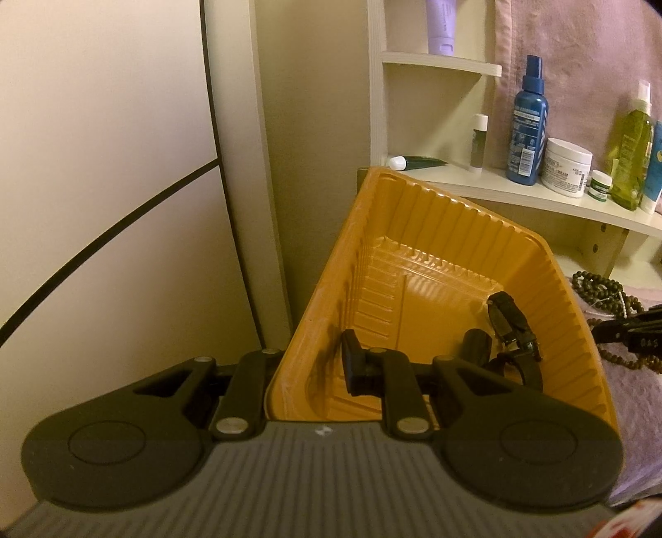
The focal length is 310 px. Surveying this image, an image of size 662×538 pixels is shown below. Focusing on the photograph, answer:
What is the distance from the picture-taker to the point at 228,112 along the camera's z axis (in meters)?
0.358

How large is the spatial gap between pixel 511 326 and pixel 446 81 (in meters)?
0.288

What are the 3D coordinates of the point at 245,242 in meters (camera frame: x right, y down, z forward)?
(-0.124, -0.033, 0.472)

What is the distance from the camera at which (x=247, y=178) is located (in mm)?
412

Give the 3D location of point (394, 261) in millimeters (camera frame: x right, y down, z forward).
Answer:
(65, -1, 283)

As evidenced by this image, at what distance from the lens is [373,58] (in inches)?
9.43

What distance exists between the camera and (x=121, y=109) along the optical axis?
8.58 inches

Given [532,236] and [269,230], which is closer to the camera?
[532,236]

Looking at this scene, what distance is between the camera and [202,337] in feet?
1.322

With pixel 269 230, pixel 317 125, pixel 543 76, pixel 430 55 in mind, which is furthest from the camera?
pixel 269 230

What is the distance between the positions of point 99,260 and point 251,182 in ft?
0.788

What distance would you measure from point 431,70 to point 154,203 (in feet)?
1.168

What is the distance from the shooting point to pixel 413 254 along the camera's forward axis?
0.987ft

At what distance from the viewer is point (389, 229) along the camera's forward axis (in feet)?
1.007

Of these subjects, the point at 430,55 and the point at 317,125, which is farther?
the point at 317,125

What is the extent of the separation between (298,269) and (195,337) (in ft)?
0.725

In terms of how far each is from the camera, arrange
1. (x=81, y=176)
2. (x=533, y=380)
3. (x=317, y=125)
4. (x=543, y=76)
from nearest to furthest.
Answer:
1. (x=533, y=380)
2. (x=81, y=176)
3. (x=543, y=76)
4. (x=317, y=125)

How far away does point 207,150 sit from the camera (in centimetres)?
36.4

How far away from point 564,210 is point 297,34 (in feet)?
1.281

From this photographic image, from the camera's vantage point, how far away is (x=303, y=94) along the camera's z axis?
37.1 centimetres

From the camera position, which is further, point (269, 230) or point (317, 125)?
point (269, 230)

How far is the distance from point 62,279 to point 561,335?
42.0 centimetres

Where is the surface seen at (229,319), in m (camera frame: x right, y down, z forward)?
(-0.151, 0.090, 0.470)
